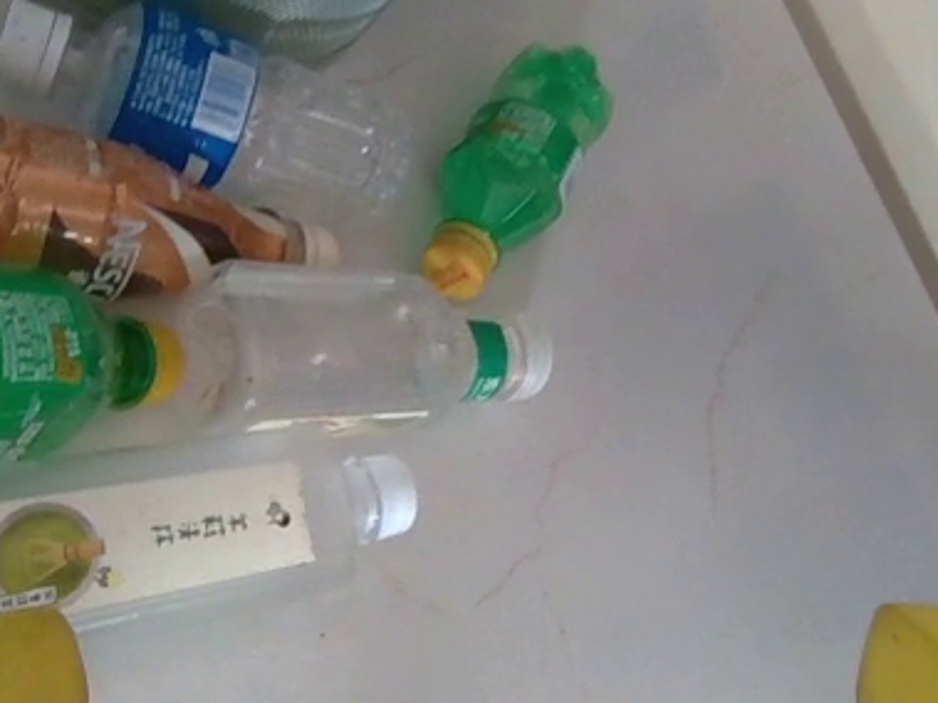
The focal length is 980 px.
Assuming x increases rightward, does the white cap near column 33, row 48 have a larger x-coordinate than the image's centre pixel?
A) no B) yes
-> A)
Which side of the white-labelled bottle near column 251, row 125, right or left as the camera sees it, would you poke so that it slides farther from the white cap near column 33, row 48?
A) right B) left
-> B)
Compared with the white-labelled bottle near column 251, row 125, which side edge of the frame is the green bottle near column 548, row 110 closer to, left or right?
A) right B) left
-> A)
